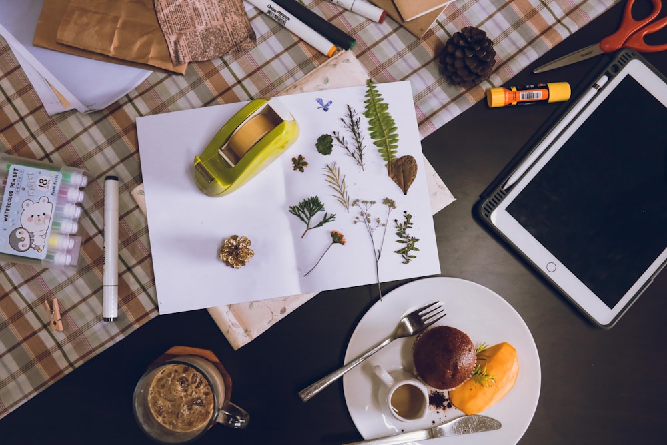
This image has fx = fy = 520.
The image puts the orange glue stick at a depth of 60.4 centimeters.
The spot at (575, 328) sits 62.1 centimeters from the camera.
From the viewpoint of this photo, the mango slice is 58.2 centimeters away.
